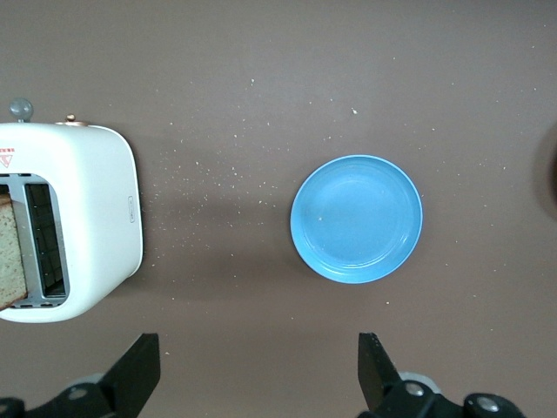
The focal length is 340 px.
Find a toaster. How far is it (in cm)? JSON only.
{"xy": [68, 174], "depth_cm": 34.7}
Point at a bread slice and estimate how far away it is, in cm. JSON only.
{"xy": [12, 278], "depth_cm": 35.1}
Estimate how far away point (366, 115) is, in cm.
49.6
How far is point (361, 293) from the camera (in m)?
0.553
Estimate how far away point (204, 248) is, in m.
0.531
